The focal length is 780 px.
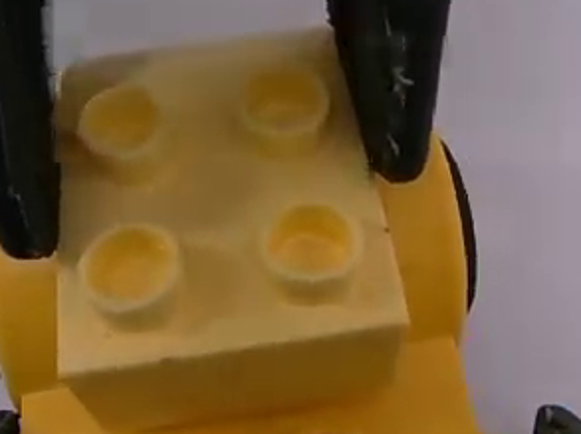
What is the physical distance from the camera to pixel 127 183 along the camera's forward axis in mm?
81

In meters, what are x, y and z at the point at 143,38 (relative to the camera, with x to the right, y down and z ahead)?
(-0.028, -0.034, 0.146)

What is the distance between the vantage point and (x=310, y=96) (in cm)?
8.5

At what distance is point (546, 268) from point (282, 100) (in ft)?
0.188

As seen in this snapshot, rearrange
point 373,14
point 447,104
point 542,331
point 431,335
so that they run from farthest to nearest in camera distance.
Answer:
point 447,104 → point 542,331 → point 431,335 → point 373,14

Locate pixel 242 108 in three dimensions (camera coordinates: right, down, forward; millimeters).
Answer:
(-5, -12, 83)

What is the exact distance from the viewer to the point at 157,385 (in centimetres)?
7.6

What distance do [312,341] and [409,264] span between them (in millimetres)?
21

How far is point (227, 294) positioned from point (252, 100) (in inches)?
0.89

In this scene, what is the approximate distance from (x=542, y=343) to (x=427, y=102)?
0.053 meters

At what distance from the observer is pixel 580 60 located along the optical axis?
0.471ft

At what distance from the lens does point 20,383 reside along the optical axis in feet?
0.291

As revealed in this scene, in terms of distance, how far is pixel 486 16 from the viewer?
149 millimetres

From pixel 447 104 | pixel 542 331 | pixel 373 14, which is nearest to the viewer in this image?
pixel 373 14

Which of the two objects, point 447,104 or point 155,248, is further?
point 447,104

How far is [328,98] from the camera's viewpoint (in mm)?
84

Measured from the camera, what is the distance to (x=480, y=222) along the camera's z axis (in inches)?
4.93

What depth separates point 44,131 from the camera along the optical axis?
0.073 m

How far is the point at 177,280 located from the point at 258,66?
2.8 cm

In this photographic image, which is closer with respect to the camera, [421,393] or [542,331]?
[421,393]

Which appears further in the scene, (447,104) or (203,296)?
(447,104)

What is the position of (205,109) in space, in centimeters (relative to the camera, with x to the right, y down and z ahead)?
(-0.9, -1.2, 8.5)

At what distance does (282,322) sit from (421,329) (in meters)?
0.024
